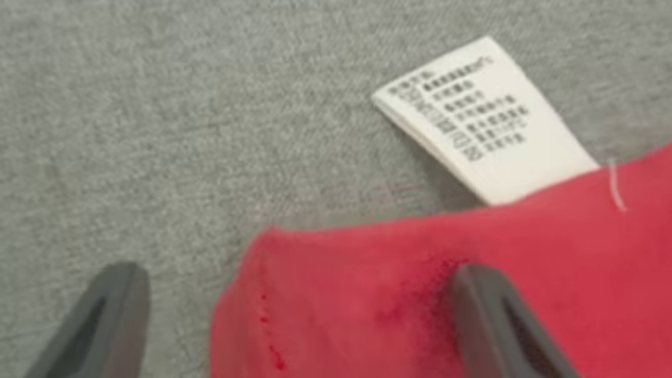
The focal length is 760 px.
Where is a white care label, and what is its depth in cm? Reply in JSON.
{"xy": [487, 123], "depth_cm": 12.9}
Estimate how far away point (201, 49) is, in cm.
12.7
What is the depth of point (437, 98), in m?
0.13
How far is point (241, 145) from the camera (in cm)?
12.2
